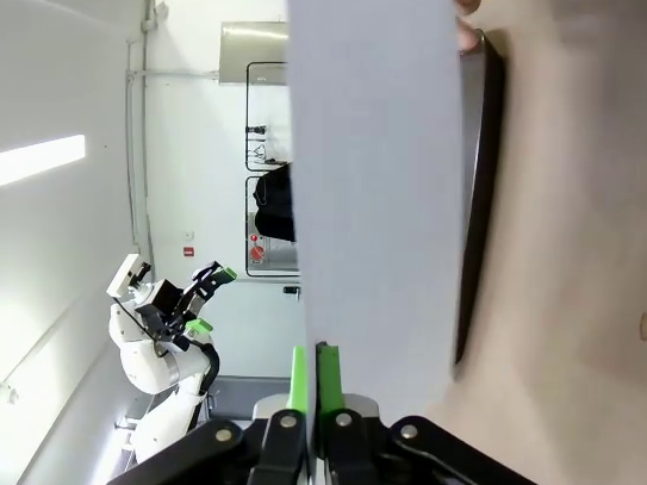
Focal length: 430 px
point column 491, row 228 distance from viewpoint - 407 millimeters
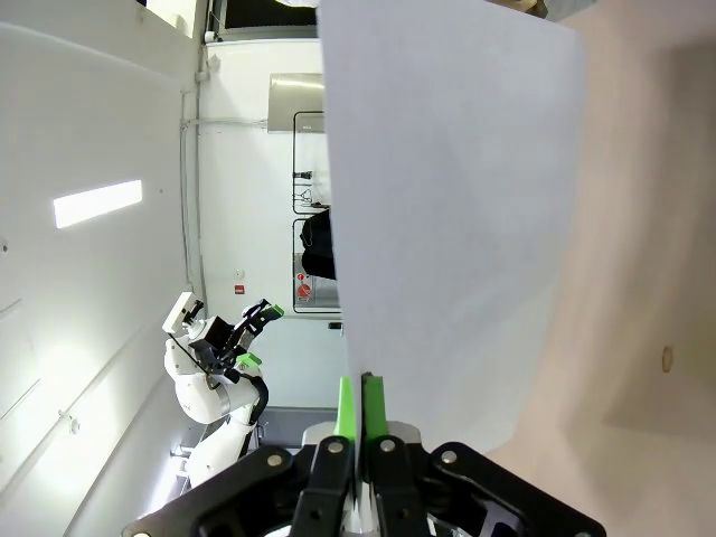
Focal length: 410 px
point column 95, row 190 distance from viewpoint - 2302 millimeters
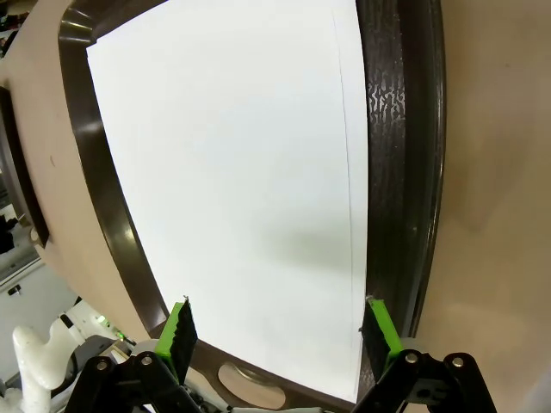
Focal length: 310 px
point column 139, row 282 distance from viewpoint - 317 millimeters
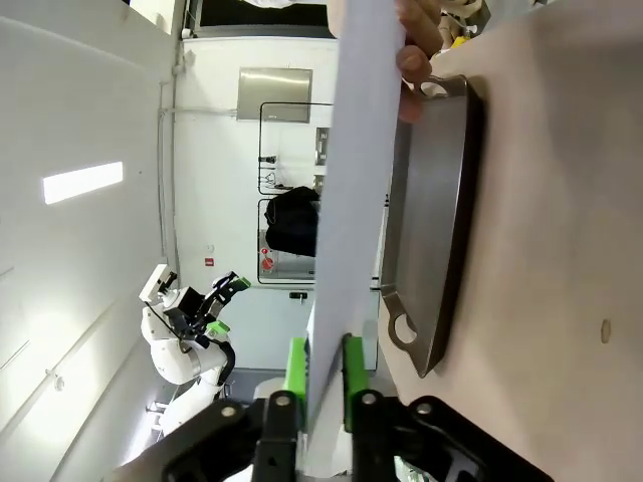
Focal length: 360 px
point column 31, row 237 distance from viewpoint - 1740 millimeters
